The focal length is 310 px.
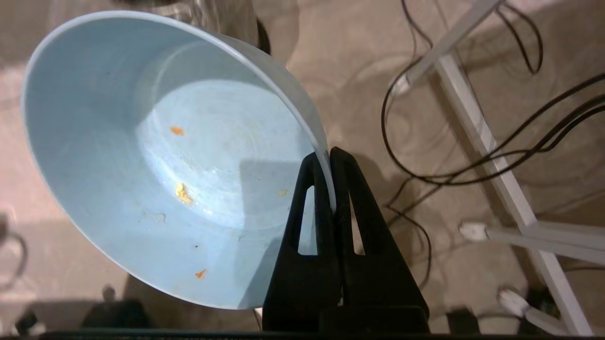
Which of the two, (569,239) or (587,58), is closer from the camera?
(569,239)

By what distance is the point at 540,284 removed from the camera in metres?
0.665

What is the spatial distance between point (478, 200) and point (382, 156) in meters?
0.230

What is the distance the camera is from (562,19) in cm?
69.0

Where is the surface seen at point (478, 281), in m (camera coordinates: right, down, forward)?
(0.373, 0.238, 0.651)

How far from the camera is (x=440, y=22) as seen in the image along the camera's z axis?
2.211 ft

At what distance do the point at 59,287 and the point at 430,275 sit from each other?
76.1 cm

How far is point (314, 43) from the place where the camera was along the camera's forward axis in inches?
26.15

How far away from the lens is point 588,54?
2.263ft

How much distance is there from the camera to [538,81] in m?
0.678

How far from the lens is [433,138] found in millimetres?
652

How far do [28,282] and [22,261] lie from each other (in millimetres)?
43

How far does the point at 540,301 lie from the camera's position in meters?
0.654

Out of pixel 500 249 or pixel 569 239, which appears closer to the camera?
pixel 569 239

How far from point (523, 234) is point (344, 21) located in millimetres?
542

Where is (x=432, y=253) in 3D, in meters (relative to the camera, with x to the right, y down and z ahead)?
(0.271, 0.176, 0.642)

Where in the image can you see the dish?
[156,165]
